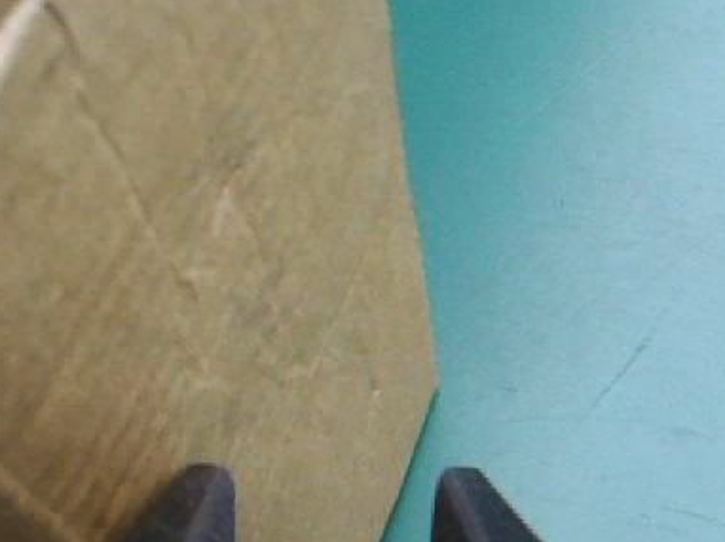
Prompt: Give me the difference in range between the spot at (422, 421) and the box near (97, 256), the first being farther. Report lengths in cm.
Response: 16.0 cm farther.

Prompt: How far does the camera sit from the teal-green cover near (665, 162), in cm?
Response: 28.7 cm from the camera.

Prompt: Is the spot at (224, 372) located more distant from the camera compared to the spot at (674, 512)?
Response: No.

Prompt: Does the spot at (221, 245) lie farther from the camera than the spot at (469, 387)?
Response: No.

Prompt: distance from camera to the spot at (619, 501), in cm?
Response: I'd say 23.7 cm.

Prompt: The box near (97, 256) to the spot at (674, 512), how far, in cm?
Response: approx 18.6 cm

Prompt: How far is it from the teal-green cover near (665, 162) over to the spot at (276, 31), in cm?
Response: Best guess: 20.1 cm.

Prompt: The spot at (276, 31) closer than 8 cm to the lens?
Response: No.

